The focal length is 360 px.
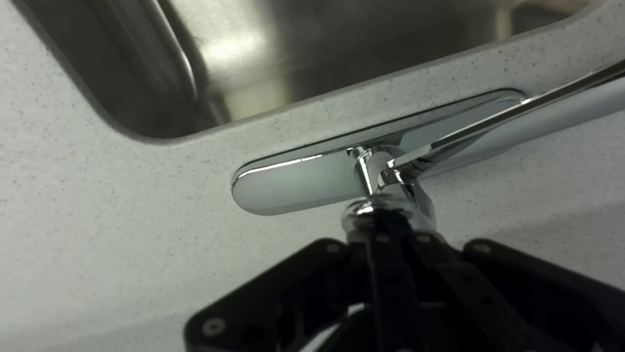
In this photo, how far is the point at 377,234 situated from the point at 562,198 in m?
0.32

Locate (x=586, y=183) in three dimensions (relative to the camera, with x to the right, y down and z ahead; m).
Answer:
(0.267, 0.007, 0.351)

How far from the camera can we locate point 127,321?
1.375 feet

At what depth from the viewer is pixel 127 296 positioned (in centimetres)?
39.2

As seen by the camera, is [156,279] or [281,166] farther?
[156,279]

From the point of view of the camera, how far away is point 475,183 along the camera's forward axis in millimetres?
338

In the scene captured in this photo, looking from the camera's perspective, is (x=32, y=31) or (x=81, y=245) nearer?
(x=32, y=31)

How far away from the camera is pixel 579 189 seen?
1.165ft

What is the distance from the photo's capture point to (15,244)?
33.0 centimetres

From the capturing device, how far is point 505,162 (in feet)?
1.07

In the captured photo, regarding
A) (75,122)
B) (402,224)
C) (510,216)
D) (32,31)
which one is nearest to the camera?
(402,224)

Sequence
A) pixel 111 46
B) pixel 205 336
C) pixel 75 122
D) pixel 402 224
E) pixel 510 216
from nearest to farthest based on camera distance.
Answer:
pixel 205 336 < pixel 402 224 < pixel 75 122 < pixel 111 46 < pixel 510 216

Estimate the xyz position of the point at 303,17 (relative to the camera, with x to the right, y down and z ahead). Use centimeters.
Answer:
(-1.0, -16.4, 37.1)

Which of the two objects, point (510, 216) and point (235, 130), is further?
point (510, 216)

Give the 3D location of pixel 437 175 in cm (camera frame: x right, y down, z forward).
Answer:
(11.3, -0.1, 32.8)

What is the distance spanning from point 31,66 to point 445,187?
1.103ft

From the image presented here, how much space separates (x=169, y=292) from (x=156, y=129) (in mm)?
192

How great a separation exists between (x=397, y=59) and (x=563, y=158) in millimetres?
181

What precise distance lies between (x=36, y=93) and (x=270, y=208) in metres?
0.19

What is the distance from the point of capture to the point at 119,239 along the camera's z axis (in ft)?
1.11

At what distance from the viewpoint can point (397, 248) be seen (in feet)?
0.40

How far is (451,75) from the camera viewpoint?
0.881 ft

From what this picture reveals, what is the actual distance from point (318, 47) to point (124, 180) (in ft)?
0.75
